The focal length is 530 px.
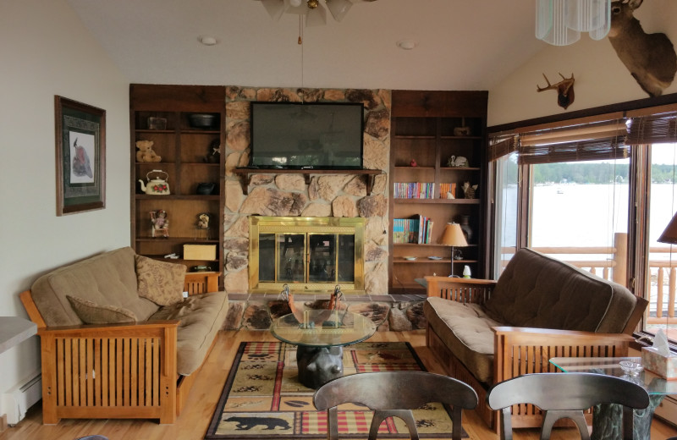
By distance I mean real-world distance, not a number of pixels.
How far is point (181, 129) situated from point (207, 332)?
2.58 meters

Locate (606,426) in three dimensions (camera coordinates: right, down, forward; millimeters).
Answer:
(1293, 999, 2539)

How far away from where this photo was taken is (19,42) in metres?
3.27

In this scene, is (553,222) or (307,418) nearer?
(307,418)

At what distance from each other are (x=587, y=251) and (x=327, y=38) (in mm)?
2761

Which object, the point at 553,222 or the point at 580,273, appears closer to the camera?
the point at 580,273

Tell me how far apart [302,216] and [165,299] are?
1697 mm

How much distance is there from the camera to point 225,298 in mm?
4656

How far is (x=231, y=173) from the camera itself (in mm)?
5438

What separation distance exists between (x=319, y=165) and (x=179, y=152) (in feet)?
4.82

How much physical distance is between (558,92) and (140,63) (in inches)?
147

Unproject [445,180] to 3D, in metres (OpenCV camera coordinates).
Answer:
(1.19, -0.44, 5.84)

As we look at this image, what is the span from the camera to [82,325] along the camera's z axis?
324 centimetres

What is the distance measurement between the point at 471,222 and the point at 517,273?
62.6 inches

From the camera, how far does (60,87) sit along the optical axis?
3.81 metres

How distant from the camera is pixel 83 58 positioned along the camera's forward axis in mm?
4227

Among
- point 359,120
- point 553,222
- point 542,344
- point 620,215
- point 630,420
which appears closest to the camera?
point 630,420

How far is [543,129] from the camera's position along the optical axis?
178 inches

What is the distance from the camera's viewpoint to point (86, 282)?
11.7 feet

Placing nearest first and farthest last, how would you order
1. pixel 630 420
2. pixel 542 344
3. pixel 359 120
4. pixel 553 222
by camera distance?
pixel 630 420 → pixel 542 344 → pixel 553 222 → pixel 359 120

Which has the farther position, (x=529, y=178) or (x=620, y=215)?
(x=529, y=178)

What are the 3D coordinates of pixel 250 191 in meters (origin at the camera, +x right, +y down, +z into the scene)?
(-0.92, -0.30, 5.48)

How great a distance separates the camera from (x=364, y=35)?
4469mm
